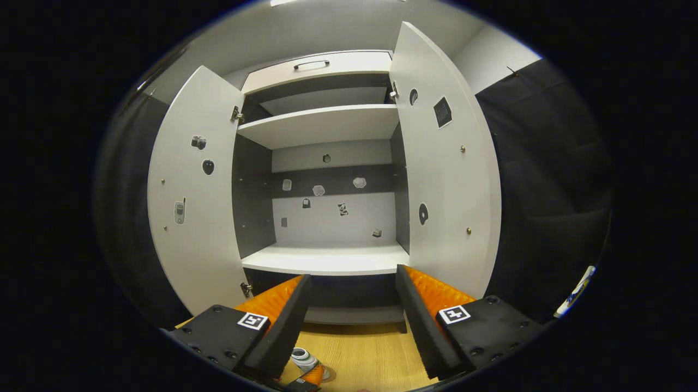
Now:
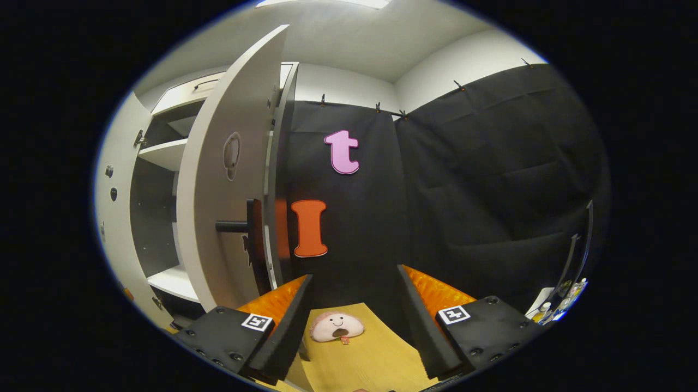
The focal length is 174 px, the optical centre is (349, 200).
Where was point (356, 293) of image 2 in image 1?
hidden
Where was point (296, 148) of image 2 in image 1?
hidden
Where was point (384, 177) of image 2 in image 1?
hidden
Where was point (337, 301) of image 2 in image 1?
hidden
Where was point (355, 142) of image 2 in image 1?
hidden
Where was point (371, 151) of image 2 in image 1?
hidden
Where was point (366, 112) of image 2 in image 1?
hidden
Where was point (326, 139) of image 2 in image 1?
hidden
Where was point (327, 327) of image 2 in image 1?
hidden
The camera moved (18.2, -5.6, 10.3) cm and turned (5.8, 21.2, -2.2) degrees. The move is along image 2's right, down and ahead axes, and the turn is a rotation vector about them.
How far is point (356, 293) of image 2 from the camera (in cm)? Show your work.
Match in image 1: hidden, so can't triangulate
Estimated depth ≈ 87.2 cm
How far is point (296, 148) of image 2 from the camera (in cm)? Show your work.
Match in image 1: hidden, so can't triangulate
Estimated depth ≈ 87.1 cm
